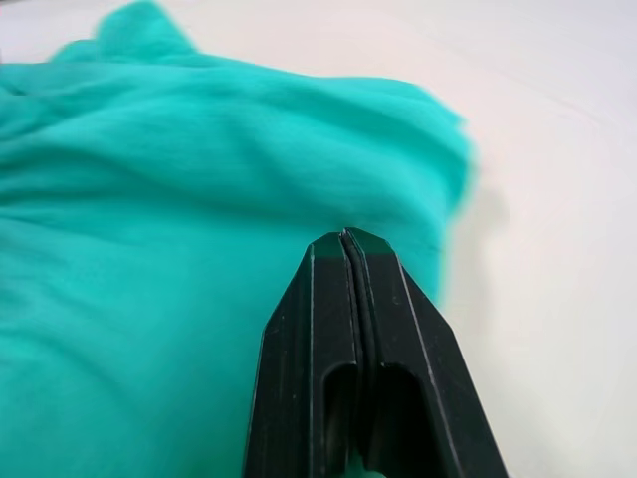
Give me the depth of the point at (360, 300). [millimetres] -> 66mm
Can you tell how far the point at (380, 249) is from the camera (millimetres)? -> 77mm
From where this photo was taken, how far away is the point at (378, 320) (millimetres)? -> 62mm
